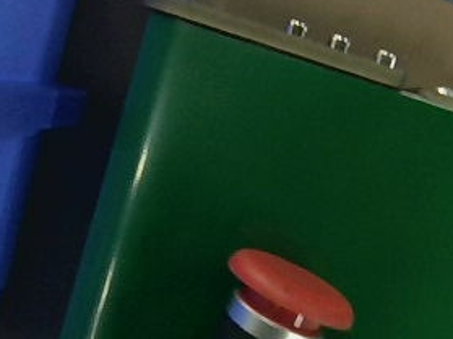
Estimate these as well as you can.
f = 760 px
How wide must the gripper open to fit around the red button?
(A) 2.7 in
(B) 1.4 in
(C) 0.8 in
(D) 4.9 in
C
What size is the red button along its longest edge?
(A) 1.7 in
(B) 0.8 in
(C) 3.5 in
A
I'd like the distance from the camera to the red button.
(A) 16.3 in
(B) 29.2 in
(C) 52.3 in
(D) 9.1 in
D
